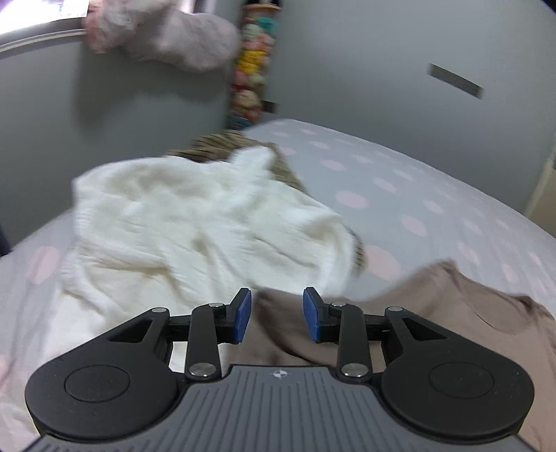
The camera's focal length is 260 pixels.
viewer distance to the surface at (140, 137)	1.20 m
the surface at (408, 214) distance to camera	0.54 m
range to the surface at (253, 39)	1.40 m
